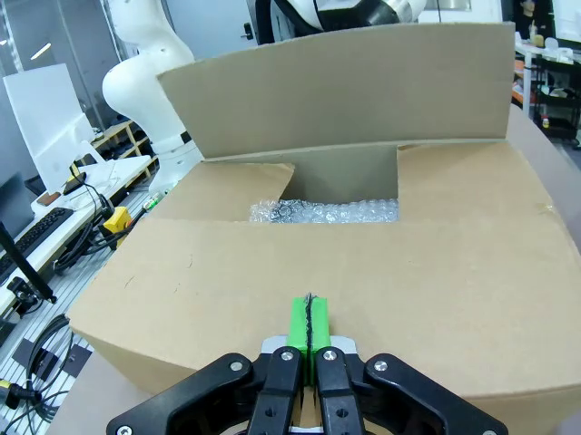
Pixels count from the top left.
**What is the depth value of the spot at pixel <555, 130> in cm?**
197.1

**Camera distance of the spot at pixel <363, 342> in cm?**
14.8

**How far from the camera would you say the spot at pixel <461, 339> is in cm?**
13.5

**How far into the scene is the spot at pixel <428, 199>, counting from the camera in cm?**
22.6

**How far is the spot at pixel <73, 135> from me, looking through this camera in cm?**
88.5

**Report the depth value at the spot at pixel <123, 91>. Give it in cm.**
53.3

**Give me the direct distance from the spot at pixel <461, 339> to the spot at pixel <555, 130>. Give it in cm.**
288.8

